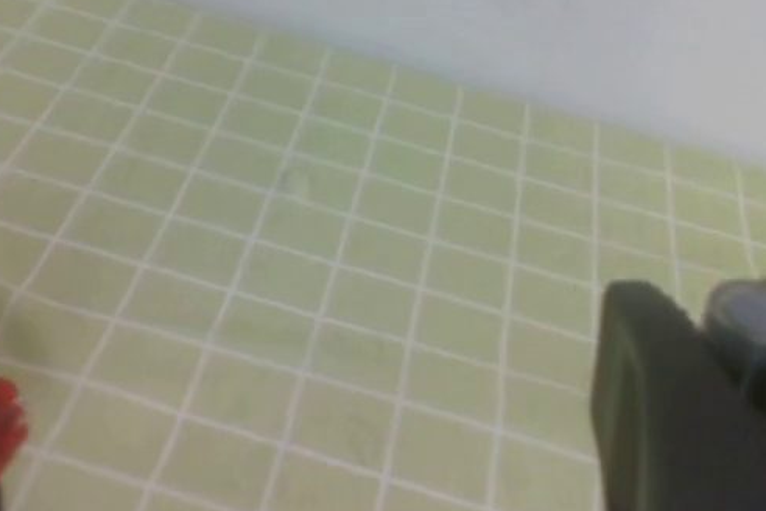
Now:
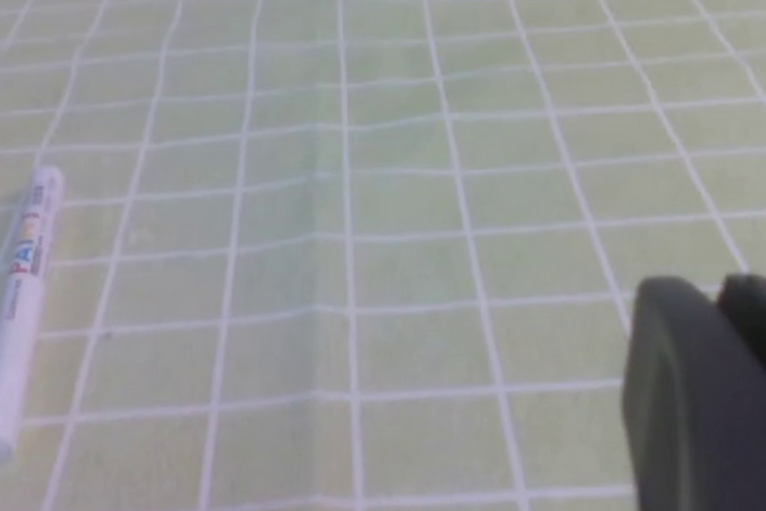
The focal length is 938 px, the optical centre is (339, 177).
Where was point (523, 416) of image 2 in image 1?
out of view
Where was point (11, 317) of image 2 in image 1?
out of view
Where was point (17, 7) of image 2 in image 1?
[327, 253]
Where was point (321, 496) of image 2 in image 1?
out of view
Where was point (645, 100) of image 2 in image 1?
out of view
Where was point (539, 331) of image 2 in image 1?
out of view
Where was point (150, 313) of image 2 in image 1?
out of view
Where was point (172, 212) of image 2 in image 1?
out of view
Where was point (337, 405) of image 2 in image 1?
out of view
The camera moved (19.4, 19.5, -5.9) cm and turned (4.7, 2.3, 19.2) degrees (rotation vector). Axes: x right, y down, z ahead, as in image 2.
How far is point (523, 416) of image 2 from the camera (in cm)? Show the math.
Match in image 1: out of view, so can't triangulate
Depth ≈ 29.9 cm
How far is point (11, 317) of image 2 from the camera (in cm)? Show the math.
Match in image 1: out of view, so can't triangulate
Depth ≈ 33.8 cm
